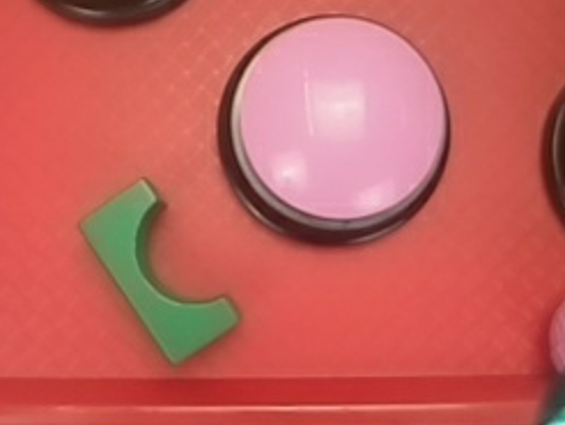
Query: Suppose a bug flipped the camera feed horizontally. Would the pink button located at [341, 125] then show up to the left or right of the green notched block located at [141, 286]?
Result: left
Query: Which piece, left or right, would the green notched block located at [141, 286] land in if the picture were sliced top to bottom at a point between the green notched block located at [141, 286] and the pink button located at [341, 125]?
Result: left
